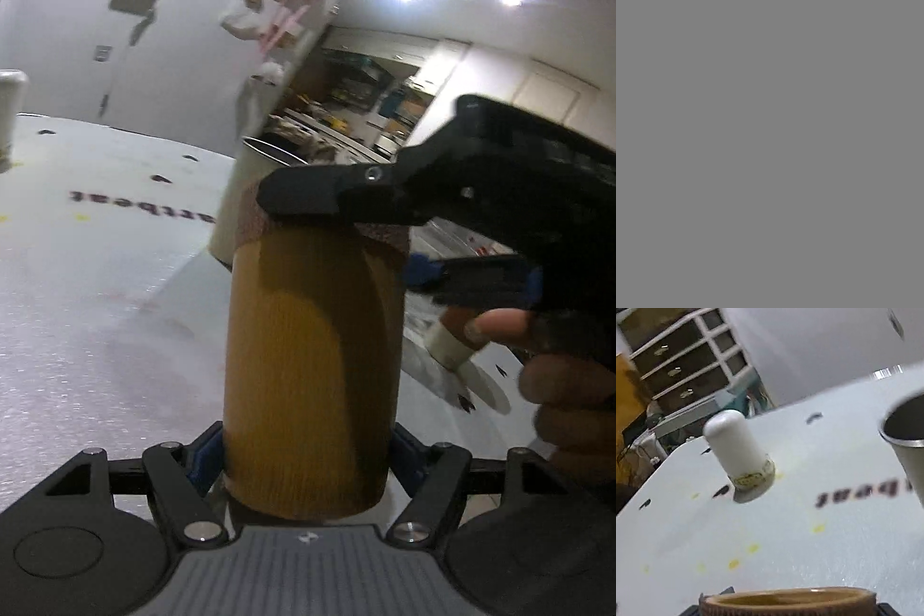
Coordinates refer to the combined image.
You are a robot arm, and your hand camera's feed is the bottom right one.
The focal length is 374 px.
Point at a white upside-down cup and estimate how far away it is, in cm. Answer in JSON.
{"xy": [737, 450], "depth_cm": 48.3}
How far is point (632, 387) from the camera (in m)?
1.494
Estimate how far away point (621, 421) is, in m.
1.427
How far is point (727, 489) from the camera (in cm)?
55.1
